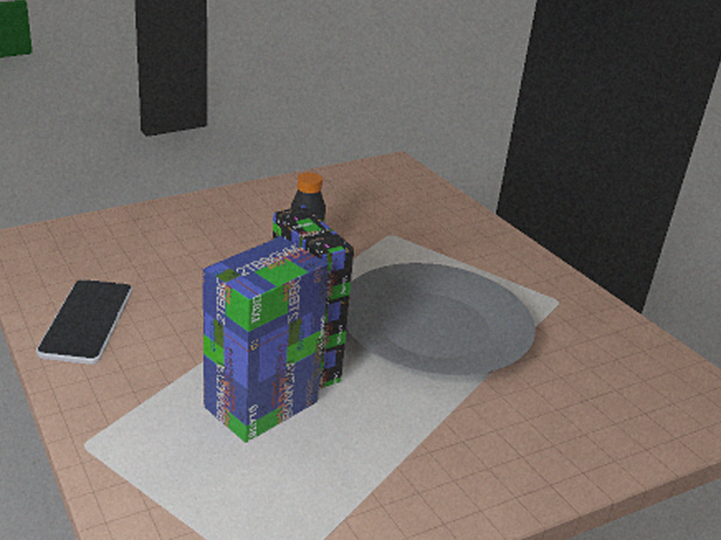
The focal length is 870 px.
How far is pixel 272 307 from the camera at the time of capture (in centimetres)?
77.9

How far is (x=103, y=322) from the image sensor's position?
0.966m

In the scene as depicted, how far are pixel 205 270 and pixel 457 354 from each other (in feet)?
1.091

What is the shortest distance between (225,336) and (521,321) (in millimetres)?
386

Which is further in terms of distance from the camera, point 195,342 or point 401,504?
point 195,342

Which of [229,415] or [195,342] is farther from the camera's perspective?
[195,342]

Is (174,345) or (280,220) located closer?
(280,220)

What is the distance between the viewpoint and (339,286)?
86.1 centimetres

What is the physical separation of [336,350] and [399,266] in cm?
23.2

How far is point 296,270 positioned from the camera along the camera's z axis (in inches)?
31.43

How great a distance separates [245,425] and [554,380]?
346 millimetres

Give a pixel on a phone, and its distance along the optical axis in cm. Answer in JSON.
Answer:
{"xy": [85, 322], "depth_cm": 96.2}

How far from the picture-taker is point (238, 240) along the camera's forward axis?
3.816 feet

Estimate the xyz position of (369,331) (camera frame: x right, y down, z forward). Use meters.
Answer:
(0.008, 0.069, 0.999)

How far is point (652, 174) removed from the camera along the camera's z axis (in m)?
2.155

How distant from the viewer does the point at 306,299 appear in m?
0.812

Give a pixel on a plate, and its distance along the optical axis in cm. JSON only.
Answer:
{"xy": [439, 319], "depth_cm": 104.3}

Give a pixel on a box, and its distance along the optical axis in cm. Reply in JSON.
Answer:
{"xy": [263, 336], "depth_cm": 78.7}

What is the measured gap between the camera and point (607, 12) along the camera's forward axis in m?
1.994

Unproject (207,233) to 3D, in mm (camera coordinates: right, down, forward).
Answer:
(-209, -49, 1171)
